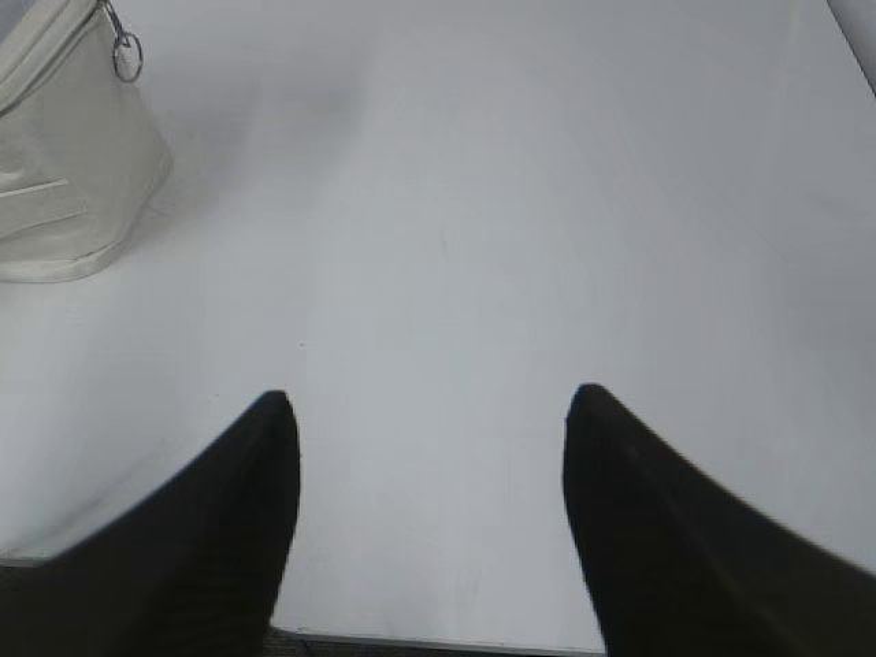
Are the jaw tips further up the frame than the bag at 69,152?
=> no
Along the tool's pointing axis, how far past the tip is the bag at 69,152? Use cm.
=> 26.1 cm
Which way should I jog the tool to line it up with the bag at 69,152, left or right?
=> left
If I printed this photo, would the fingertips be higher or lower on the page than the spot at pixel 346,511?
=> higher
